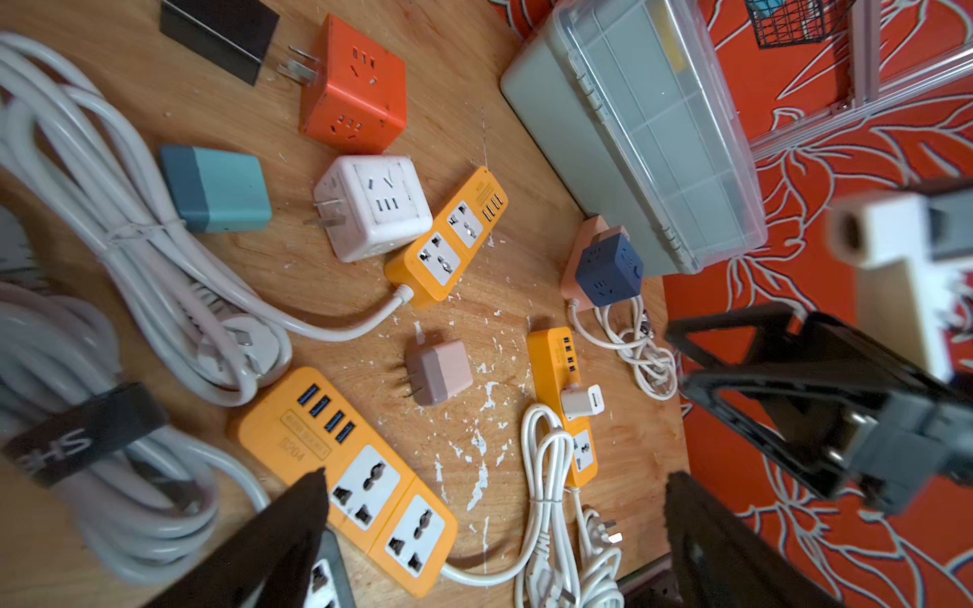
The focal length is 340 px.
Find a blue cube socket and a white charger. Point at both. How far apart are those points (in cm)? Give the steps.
Blue cube socket: pixel (605, 268), depth ≈ 40.8 cm
White charger: pixel (582, 401), depth ≈ 34.7 cm
Gap in the image plane ≈ 13.8 cm
Depth gap = 40.8 − 34.7 = 6.1 cm
Straight-line distance = √(gap in the image plane² + depth gap²) = √(13.8² + 6.1²) = 15.1 cm
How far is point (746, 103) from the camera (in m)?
0.68
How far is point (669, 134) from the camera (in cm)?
41.5
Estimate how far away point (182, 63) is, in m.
0.21
